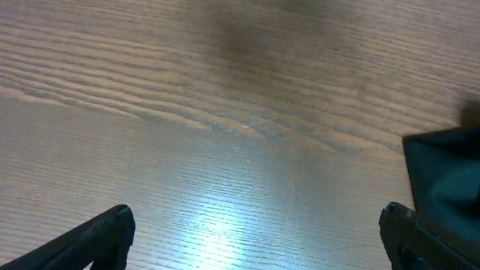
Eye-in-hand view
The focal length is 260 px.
Please say if the black garment at x=460, y=159 is on the left or right of the tool.
Right.
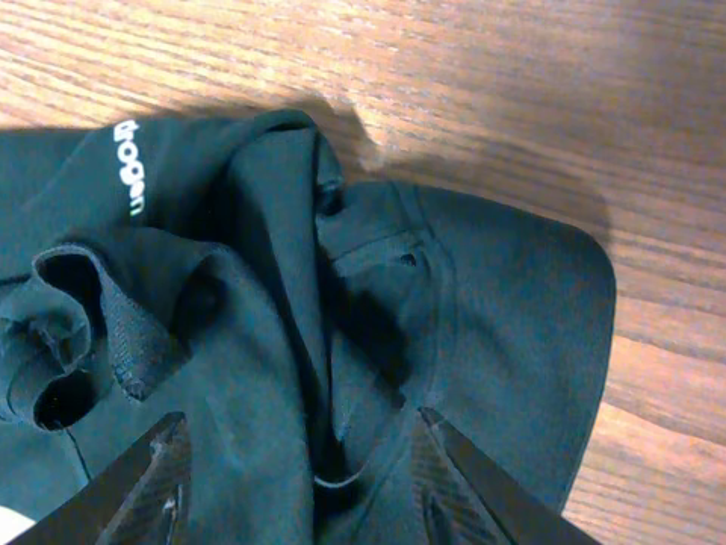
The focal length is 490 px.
Please say if the black garment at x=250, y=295 is on the left or right of the tool.
Left.
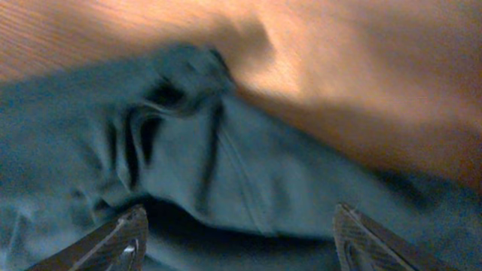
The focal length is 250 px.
Please say if the black garment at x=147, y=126 is on the left or right of the tool.
Left.
